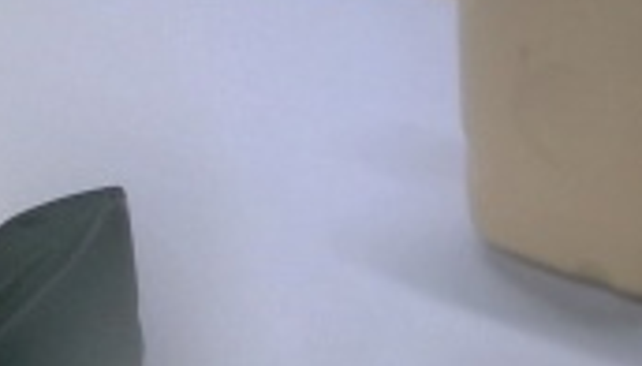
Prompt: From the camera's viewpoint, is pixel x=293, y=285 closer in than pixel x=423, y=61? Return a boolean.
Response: True

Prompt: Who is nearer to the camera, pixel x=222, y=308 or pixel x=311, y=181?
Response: Pixel x=222, y=308

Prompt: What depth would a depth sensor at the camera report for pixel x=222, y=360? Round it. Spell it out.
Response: Twenty-five centimetres

